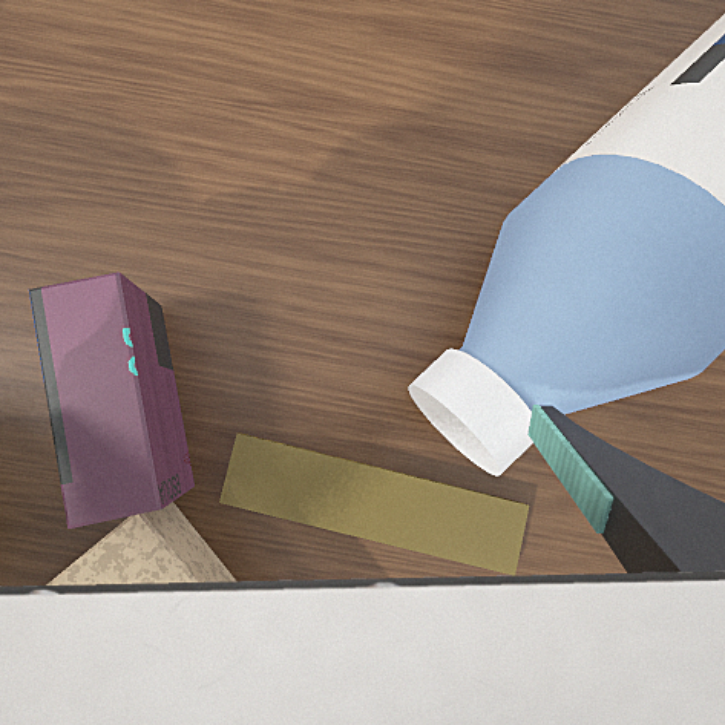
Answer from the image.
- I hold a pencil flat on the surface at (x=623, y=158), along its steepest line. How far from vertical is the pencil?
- 43 deg
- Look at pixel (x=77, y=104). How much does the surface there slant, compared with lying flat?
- 0 deg
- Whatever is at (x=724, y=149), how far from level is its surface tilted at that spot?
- 17 deg
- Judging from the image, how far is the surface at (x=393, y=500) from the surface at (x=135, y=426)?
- 7.5 cm
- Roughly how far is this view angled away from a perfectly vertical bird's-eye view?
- 9 deg
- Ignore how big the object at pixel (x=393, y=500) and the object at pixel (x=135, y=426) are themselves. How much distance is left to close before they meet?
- 0.9 cm
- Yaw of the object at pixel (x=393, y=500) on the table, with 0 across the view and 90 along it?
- 13 deg
